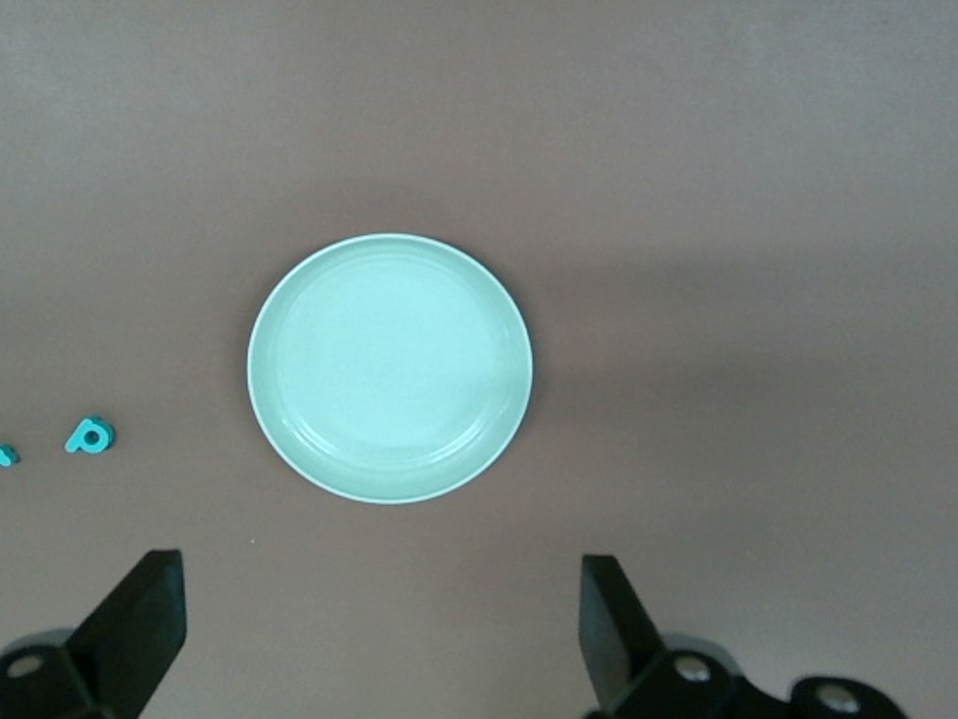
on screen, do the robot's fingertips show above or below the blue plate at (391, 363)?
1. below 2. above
1
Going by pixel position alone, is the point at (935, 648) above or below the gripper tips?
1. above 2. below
2
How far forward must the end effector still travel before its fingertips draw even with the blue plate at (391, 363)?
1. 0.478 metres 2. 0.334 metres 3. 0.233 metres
2
